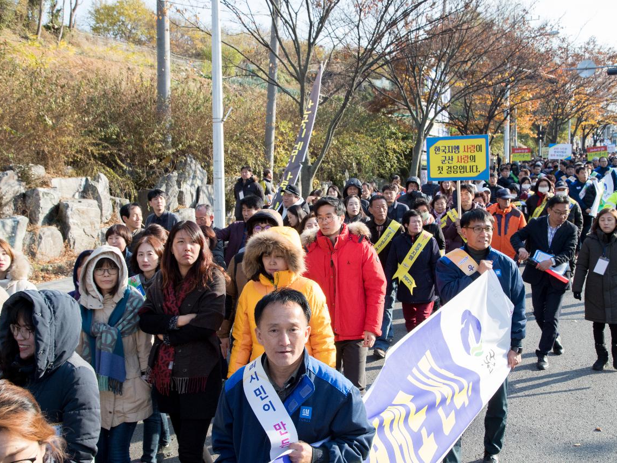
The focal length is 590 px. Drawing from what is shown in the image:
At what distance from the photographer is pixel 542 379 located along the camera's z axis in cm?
623

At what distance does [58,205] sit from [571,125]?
58646 millimetres

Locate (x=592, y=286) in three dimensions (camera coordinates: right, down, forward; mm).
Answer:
(3160, 615, 6572)

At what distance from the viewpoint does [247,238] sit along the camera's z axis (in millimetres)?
6705

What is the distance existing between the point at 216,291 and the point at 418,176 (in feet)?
75.9

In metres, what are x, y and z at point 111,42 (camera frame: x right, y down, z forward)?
(-10.31, -9.88, 31.02)

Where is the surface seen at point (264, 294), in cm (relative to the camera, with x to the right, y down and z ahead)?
(-29, 42, 396)

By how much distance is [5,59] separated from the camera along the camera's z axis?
13.1 meters

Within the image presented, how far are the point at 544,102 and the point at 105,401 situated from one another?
124 feet

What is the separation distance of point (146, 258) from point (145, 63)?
74.5 feet

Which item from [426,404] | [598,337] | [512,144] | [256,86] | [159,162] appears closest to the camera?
[426,404]

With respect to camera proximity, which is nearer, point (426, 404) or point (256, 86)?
point (426, 404)

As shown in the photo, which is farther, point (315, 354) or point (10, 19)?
point (10, 19)

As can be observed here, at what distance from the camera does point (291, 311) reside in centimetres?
254

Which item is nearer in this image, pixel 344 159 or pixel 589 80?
pixel 344 159

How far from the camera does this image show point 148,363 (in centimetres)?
398

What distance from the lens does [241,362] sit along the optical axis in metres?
3.88

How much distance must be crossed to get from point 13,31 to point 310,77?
13.2 metres

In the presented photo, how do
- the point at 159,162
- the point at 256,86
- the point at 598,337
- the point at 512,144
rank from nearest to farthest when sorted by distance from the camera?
the point at 598,337, the point at 159,162, the point at 256,86, the point at 512,144

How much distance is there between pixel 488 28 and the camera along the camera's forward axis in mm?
18623

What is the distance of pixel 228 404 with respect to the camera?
8.14ft

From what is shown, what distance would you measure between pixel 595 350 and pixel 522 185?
9.23 m

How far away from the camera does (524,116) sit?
32962 mm
